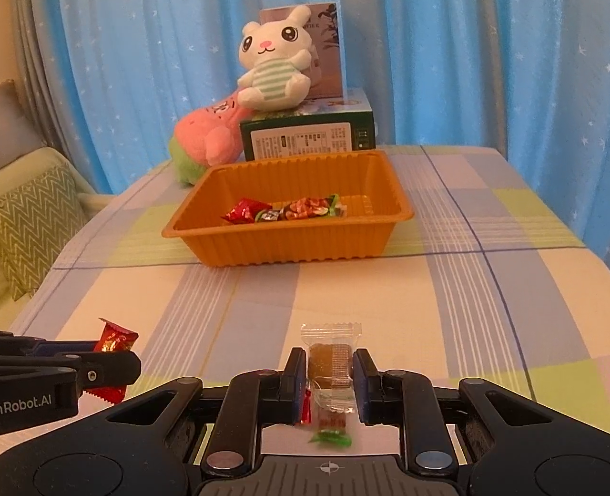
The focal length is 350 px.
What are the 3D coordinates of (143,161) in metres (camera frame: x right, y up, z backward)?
(-0.607, 0.328, -1.221)

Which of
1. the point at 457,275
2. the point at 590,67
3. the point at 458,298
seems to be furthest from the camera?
the point at 590,67

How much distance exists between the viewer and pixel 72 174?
49.51 inches

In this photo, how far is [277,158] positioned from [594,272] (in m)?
0.468

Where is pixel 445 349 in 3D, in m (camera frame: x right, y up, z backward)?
(0.122, -0.088, -0.286)

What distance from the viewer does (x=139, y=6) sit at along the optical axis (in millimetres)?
826

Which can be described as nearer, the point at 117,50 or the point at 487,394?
the point at 487,394

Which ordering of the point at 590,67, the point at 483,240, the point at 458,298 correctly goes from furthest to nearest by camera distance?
1. the point at 590,67
2. the point at 483,240
3. the point at 458,298

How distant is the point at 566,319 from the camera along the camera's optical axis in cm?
28.2

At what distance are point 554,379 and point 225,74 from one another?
3.131 feet

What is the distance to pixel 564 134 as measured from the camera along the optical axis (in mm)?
630

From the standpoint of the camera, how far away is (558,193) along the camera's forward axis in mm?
705

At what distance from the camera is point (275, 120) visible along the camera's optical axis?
0.509 m

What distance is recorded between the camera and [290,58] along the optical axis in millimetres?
499

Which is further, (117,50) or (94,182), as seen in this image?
(94,182)

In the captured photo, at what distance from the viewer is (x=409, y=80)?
2.440ft

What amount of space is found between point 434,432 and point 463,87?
81.6 centimetres

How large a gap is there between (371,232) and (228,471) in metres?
0.331

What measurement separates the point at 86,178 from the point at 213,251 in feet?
4.270

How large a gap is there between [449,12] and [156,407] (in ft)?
2.799

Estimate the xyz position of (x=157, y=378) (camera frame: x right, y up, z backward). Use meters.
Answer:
(-0.139, -0.119, -0.297)

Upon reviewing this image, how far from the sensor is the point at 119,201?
65.5 centimetres

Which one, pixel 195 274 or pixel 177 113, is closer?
pixel 195 274
